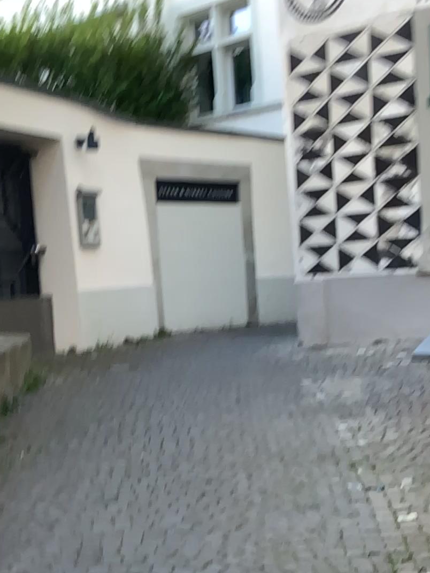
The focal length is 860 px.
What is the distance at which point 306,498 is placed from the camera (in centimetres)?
371

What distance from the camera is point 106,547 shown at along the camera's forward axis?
3141mm

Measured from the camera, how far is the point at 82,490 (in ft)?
12.5

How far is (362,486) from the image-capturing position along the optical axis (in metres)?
3.85

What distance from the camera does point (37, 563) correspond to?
9.85ft
